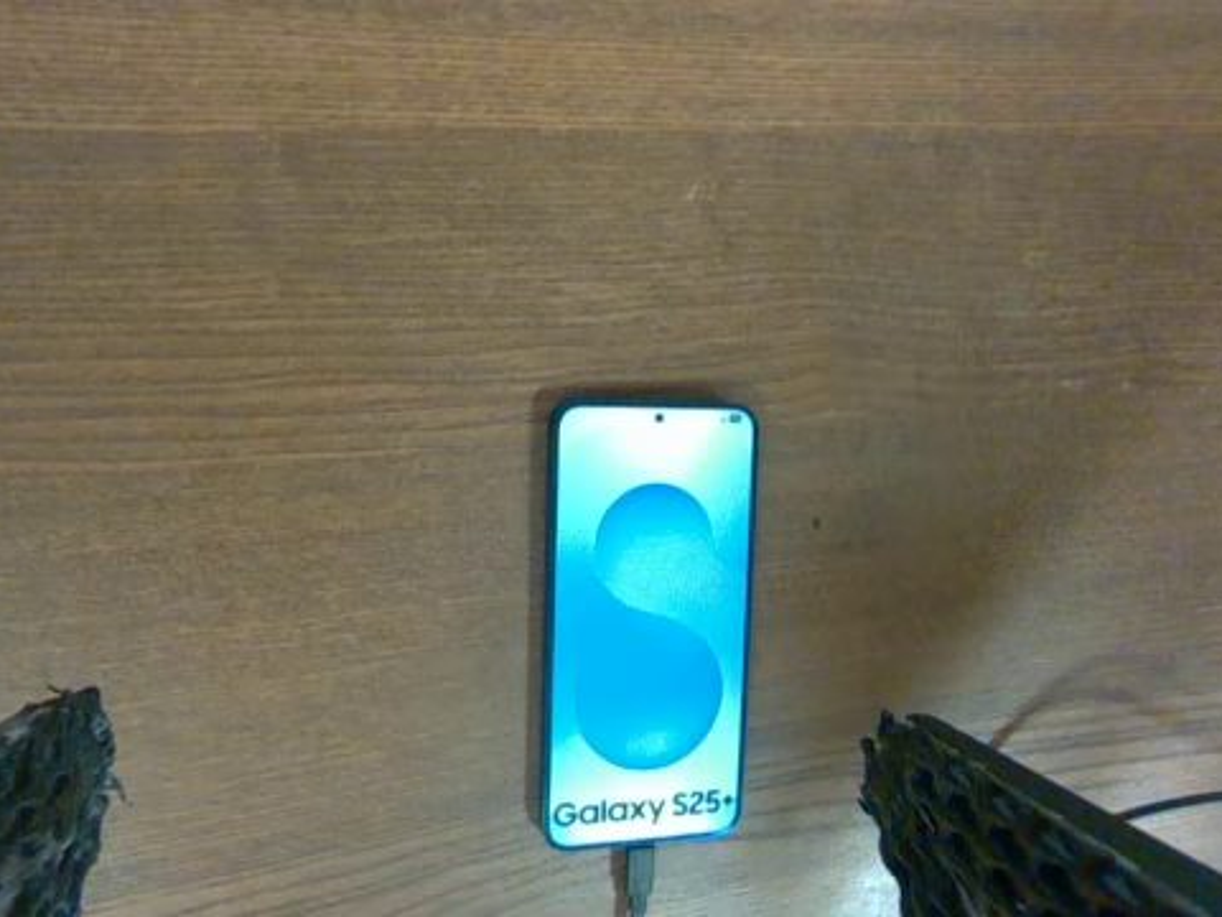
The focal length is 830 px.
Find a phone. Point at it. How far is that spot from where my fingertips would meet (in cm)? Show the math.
Where the fingertips would meet: pixel (497, 752), depth ≈ 9.5 cm
Phone: pixel (653, 462), depth ≈ 28.8 cm
Ahead = object depth − fingertip depth = 28.8 − 9.5 = 19.3 cm
Right of the fingertips ≈ 5.2 cm
Down from the fingertips ≈ -3.3 cm
Distance = √(ahead² + right² + down²) = √(19.3² + 5.2² + (-3.3)²) = 20.3 cm
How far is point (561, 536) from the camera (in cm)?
28.4
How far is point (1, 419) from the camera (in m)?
0.25
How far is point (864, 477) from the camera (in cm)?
31.8
